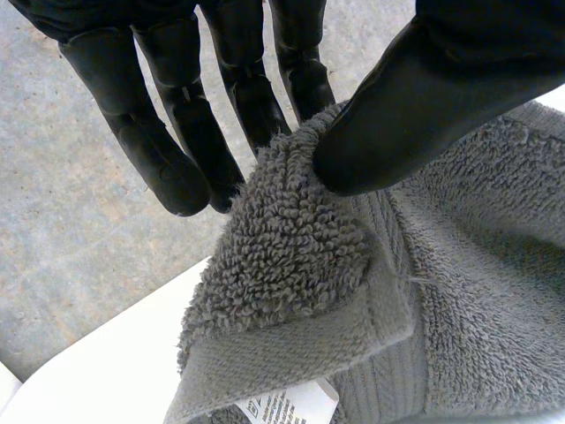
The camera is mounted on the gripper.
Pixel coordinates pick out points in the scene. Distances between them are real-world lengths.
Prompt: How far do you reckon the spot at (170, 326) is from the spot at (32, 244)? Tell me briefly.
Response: About 25.7 cm, straight-line.

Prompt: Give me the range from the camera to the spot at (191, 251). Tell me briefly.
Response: 59.5 cm, roughly.

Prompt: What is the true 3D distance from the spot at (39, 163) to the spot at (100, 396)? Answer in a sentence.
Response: The distance is about 33.9 cm.

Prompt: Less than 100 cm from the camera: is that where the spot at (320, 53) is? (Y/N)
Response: Y

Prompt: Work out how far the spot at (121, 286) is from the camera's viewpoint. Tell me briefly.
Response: About 56.7 cm from the camera.

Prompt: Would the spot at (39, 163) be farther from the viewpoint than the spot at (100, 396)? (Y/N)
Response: Y

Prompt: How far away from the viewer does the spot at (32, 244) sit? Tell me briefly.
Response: Maybe 51.8 cm.

